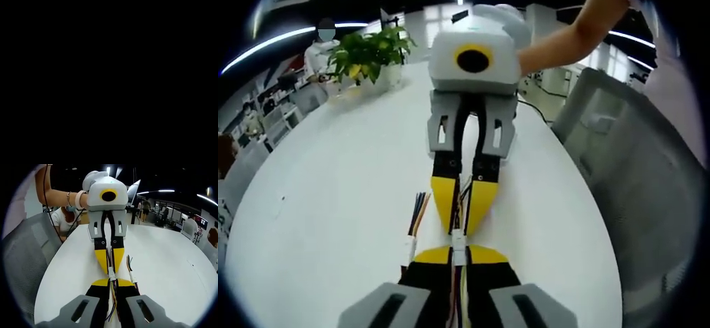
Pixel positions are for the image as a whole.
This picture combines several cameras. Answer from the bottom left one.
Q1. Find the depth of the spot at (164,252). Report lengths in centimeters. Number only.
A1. 24.9

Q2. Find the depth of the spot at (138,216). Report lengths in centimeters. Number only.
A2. 445.8

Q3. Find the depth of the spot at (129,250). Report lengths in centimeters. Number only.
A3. 25.3

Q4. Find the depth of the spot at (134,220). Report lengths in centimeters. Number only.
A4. 68.9

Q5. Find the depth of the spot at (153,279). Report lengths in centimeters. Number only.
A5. 14.9

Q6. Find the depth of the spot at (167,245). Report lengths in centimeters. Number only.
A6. 30.2

